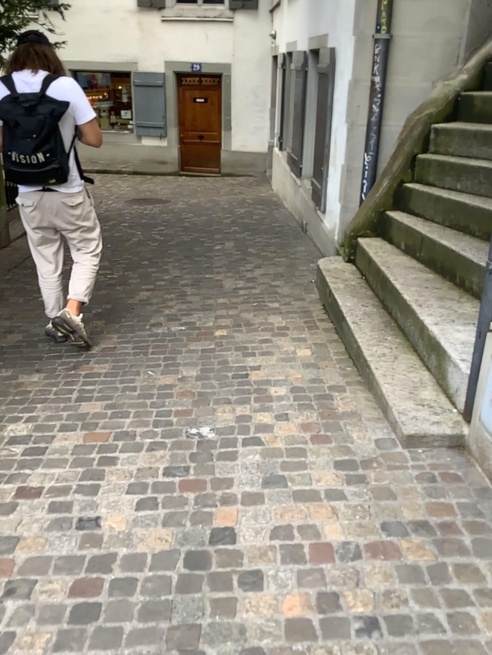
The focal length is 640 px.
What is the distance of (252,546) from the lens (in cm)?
211

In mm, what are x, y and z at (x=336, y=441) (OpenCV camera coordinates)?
(388, 486, 2737)

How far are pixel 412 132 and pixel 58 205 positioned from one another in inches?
104

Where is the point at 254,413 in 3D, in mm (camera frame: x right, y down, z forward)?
(43, 405, 3002)

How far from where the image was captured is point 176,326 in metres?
4.21

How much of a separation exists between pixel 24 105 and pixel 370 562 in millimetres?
2763

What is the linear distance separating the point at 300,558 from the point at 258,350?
1.83 meters

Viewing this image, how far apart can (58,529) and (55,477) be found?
1.14 ft

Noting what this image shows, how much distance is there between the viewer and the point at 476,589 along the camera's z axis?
1882 mm

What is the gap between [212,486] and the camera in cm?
246

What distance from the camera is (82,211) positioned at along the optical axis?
3.74 metres

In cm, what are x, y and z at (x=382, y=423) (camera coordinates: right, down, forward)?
(61, 43, 287)

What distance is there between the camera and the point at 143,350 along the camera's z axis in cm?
382

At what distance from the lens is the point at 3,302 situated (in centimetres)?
486

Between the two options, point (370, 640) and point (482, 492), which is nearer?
point (370, 640)

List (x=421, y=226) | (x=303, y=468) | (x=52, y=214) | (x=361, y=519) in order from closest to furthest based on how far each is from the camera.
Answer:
(x=361, y=519)
(x=303, y=468)
(x=52, y=214)
(x=421, y=226)

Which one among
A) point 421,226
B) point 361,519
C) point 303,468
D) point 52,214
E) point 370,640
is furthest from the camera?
point 421,226

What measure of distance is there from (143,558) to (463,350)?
169 cm

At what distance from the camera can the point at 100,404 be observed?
315 centimetres

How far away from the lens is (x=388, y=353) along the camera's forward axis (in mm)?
3346

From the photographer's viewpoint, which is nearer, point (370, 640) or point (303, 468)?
point (370, 640)

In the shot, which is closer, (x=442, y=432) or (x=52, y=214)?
(x=442, y=432)

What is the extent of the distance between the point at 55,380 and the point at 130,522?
1389mm
